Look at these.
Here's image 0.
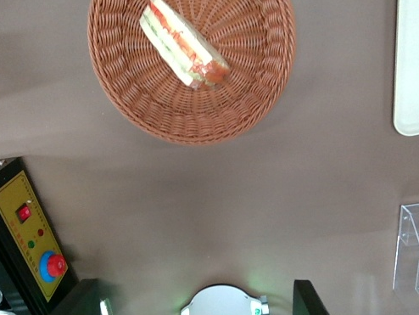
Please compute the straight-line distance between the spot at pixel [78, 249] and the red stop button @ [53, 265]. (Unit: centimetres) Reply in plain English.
About 6.9 cm.
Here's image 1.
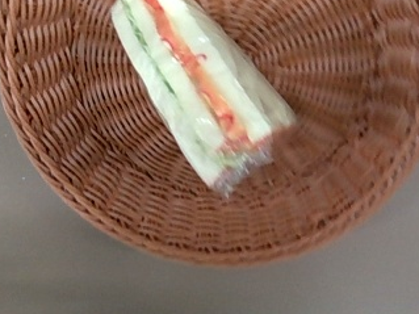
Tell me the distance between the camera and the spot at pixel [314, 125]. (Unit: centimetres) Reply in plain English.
38.0 cm, roughly.
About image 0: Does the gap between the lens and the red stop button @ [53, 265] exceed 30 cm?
Yes
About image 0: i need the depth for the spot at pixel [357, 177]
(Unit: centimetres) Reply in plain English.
The depth is 60.6 cm.
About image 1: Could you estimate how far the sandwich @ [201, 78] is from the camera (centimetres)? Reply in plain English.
It's 28.7 cm away.
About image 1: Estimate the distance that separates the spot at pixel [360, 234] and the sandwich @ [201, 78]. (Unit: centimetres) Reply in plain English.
Roughly 22.6 cm in a straight line.
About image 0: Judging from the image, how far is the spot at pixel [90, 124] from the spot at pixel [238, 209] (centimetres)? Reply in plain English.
31.3 cm
